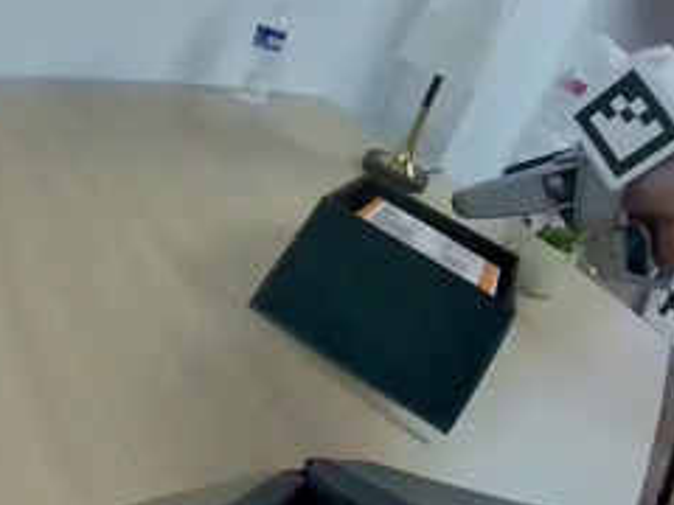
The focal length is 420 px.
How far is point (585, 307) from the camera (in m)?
0.606
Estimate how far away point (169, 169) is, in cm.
49.7
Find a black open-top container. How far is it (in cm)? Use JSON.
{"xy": [360, 295], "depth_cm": 35.1}
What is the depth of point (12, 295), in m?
0.280
